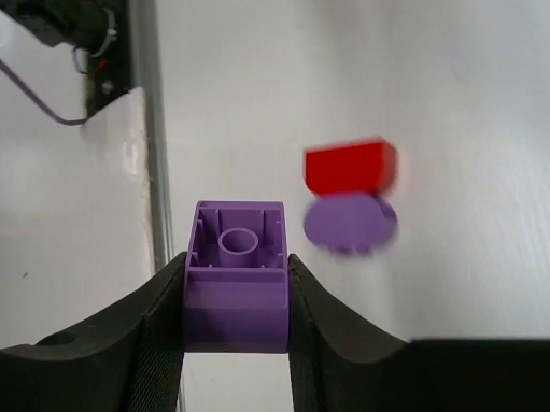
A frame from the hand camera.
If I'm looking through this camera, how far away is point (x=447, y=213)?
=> 29.8 centimetres.
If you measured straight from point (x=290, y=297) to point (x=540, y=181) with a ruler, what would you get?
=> 22.4 centimetres.
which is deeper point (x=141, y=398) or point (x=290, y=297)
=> Point (x=290, y=297).
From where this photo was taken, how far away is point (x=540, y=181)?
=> 26.9 centimetres.
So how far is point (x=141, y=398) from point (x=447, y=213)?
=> 26.4 centimetres.
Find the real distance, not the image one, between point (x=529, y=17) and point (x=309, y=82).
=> 16.6 centimetres.
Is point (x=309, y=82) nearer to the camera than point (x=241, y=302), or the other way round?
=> Point (x=241, y=302).
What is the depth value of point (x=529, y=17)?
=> 28.6 centimetres.
